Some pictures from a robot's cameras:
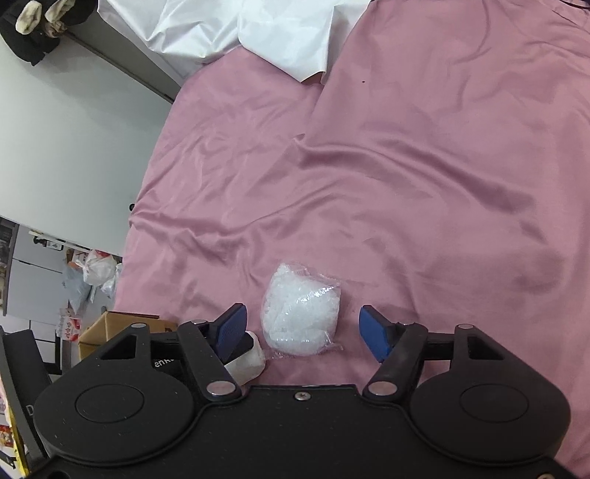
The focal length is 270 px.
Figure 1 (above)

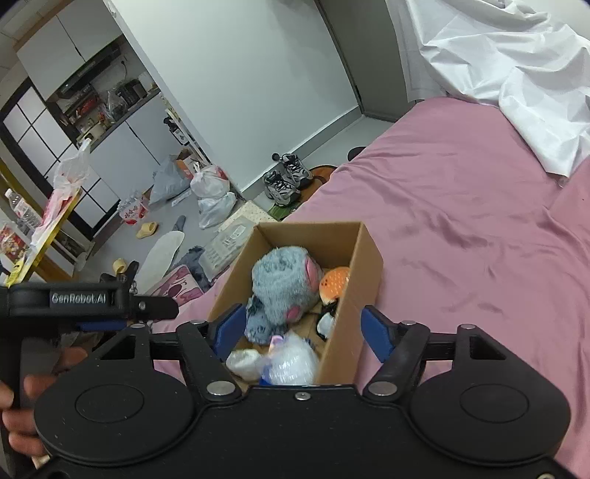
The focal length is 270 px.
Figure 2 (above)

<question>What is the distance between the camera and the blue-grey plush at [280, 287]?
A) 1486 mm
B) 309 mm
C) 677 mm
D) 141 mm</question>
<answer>B</answer>
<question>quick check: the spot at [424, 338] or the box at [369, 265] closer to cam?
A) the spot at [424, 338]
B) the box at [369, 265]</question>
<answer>A</answer>
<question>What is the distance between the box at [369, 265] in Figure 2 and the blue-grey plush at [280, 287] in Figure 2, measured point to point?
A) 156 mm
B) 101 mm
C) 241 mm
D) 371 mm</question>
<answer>B</answer>
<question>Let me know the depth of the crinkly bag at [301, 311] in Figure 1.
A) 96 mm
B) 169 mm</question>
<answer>B</answer>
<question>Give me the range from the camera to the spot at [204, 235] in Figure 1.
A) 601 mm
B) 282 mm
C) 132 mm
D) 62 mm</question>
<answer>B</answer>
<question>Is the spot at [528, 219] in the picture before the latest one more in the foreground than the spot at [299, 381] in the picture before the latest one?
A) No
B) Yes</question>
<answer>B</answer>
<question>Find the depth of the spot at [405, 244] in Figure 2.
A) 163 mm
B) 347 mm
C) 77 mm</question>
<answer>B</answer>
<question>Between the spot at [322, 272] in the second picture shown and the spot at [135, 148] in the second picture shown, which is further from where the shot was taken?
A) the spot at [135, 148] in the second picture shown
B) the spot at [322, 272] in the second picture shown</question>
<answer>A</answer>
